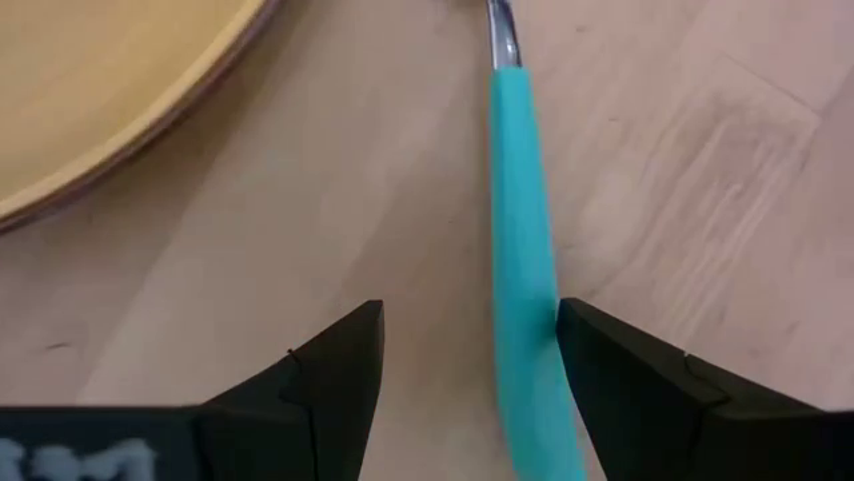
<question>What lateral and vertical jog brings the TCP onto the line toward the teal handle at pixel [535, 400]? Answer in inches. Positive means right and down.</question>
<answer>[0.7, 0.8]</answer>
